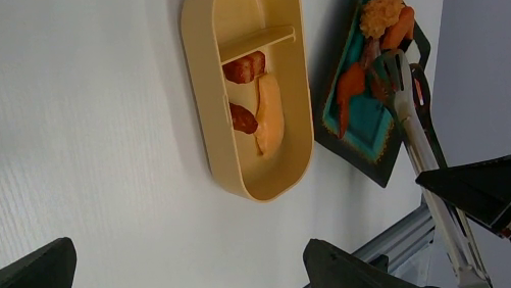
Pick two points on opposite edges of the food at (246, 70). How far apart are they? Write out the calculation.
Actual size ≈ 2.2 cm
Edge pixels: (241, 57), (251, 81)
Size in pixels = √((251 - 241)² + (81 - 57)²) = 26 px
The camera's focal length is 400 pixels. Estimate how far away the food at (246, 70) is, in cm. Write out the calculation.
Depth = focal length × actual size / size in pixels = 400 × 2.2 / 26 = 33.8 cm
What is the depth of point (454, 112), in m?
0.691
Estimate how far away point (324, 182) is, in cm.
48.5
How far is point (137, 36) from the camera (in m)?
0.283
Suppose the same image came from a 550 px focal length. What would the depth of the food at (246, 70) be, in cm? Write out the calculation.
Depth = focal length × actual size / size in pixels = 550 × 2.2 / 26 = 46.5 cm
